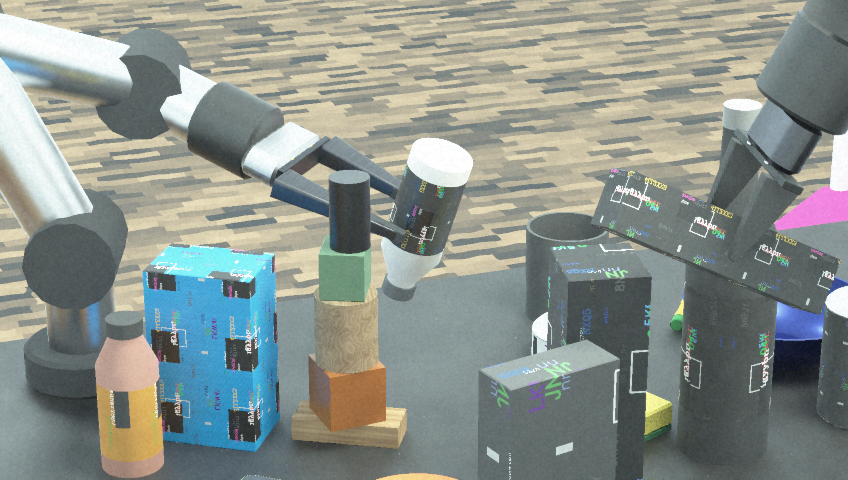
The distance between the camera and pixel (617,2) comes out to 5.76 m.
The distance between the camera and the bottle at (424,213) comes out to 1.69 m.
Relative to the camera, the box at (214,344) sits at a depth of 1.61 m.
The distance of the box at (214,344) from the bottle at (424,213) is about 0.22 m.
